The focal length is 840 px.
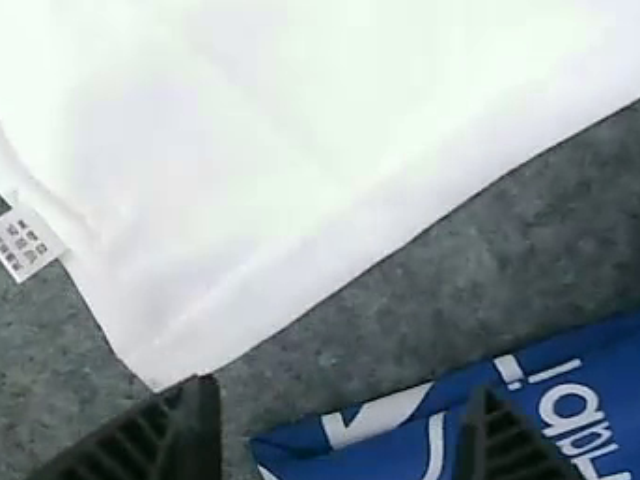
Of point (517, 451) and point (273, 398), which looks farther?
point (273, 398)

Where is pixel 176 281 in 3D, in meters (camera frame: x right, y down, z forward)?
(-0.036, 0.010, 0.211)

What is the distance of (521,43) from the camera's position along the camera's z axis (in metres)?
0.19

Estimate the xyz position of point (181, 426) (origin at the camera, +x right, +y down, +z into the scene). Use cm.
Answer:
(-1.9, 2.6, 11.6)

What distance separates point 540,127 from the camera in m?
0.20

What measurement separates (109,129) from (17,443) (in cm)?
9.6

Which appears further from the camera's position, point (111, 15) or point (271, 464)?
point (271, 464)

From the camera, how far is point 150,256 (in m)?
0.21

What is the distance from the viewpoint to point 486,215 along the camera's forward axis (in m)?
0.20

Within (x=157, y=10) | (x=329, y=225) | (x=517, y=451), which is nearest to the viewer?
(x=517, y=451)

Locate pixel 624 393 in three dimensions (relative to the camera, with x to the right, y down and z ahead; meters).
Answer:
(0.070, 0.035, 0.198)

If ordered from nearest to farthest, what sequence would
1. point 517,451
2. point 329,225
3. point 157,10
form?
point 517,451 < point 157,10 < point 329,225

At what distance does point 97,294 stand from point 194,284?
25 millimetres

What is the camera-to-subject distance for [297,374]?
0.22m

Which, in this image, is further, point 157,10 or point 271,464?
point 271,464

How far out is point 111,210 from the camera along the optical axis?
0.20 meters

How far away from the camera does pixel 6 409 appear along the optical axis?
0.23 meters

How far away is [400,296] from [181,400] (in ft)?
0.33

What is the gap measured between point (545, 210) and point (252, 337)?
3.13 inches

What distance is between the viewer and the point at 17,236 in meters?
0.20

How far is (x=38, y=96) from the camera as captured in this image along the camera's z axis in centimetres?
19.1

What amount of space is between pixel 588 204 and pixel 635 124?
0.069ft

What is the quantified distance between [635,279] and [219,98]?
111mm
